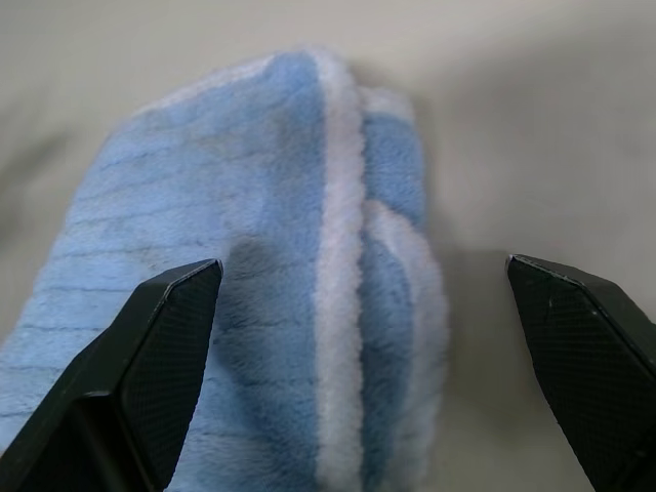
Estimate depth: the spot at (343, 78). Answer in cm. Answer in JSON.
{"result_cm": 11.0}
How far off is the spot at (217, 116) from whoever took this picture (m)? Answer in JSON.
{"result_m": 0.131}
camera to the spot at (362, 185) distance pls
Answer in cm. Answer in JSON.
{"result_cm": 9.8}
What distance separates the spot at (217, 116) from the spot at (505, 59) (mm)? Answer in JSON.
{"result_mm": 88}
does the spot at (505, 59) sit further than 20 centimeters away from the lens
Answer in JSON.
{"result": false}
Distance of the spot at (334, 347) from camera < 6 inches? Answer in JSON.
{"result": true}
